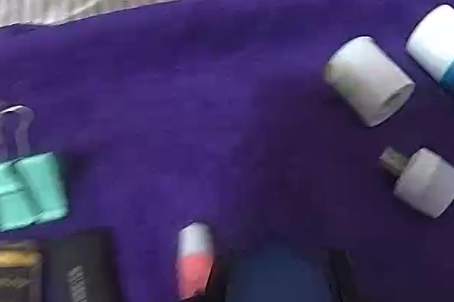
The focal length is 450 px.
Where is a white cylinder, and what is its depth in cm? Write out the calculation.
Pixel: (368, 80)
Edge pixels: (344, 101), (391, 59)
Apparent span = √((391 - 344)² + (101 - 59)²) = 63 px
True span ≈ 2.8 cm
Distance from the camera = focal length × true span / apparent span = 450 × 2.8 / 63 = 20.0 cm
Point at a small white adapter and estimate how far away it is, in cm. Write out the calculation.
Pixel: (427, 183)
Edge pixels: (402, 200), (434, 152)
Apparent span = √((434 - 402)² + (200 - 152)²) = 58 px
True span ≈ 2.3 cm
Distance from the camera = focal length × true span / apparent span = 450 × 2.3 / 58 = 17.8 cm
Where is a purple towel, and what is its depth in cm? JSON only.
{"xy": [214, 80], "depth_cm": 20.2}
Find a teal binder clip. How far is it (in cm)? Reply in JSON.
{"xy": [6, 194], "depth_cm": 14.4}
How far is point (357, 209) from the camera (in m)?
0.182
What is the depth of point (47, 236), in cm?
15.2
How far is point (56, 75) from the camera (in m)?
0.172
